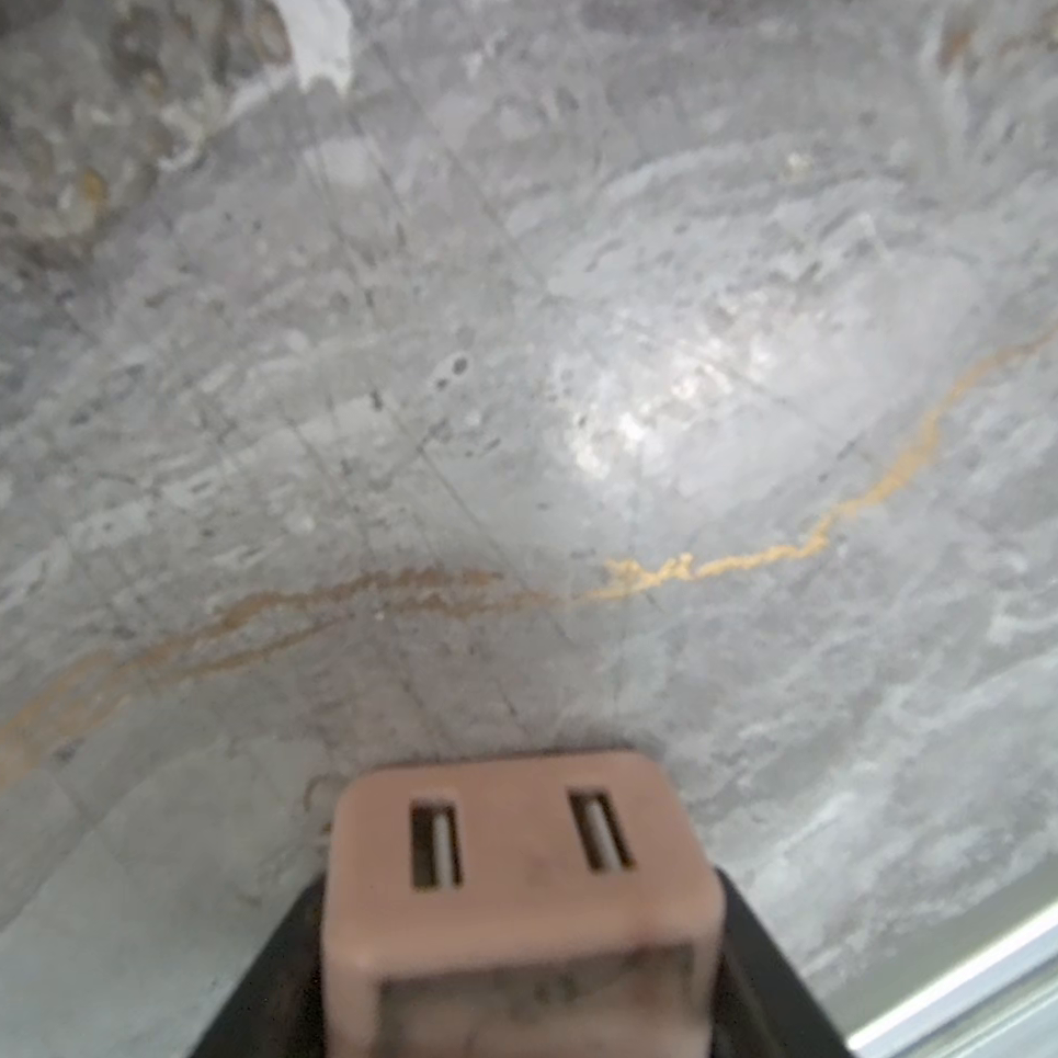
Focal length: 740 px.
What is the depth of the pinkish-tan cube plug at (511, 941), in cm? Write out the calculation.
Real size ~ 3.8 cm
Endpoints: (322, 941), (719, 941)
Size in the image = 719 - 322 = 397 px
Distance from the camera = focal length * real size / size in the image = 740 * 3.8 / 397 = 7.1 cm
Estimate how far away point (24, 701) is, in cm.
7.8
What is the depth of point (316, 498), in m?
0.08
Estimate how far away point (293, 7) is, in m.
0.06
